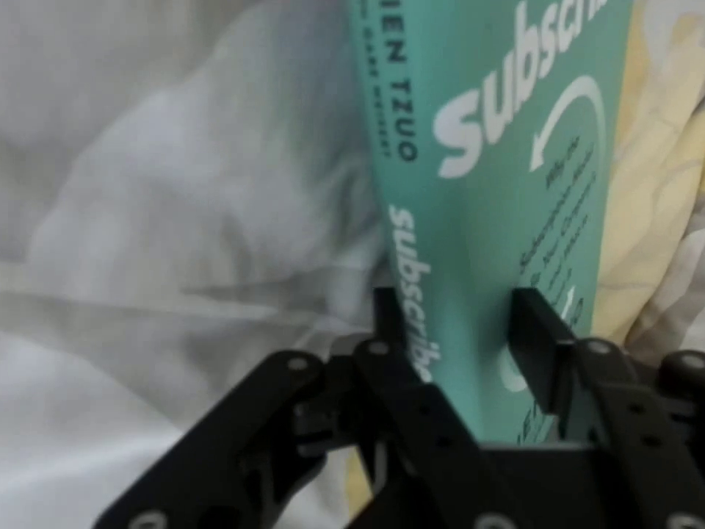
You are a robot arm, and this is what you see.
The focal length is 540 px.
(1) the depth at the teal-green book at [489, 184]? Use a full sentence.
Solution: From the viewpoint of this photo, the teal-green book at [489, 184] is 4.9 inches away.
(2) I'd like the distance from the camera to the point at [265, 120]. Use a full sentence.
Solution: The estimated depth of the point at [265, 120] from the camera is 4.9 inches.
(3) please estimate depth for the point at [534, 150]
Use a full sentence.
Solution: The range from the camera to the point at [534, 150] is 5.6 inches.
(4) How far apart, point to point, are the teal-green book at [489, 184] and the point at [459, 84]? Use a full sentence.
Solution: Measured in 3D, the distance from the teal-green book at [489, 184] to the point at [459, 84] is 1.2 inches.
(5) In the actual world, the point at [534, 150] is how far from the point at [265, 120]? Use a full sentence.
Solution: A straight line from the point at [534, 150] to the point at [265, 120] would be 2.8 inches long.
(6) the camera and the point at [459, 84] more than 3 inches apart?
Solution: yes
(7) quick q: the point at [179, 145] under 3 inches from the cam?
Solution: no
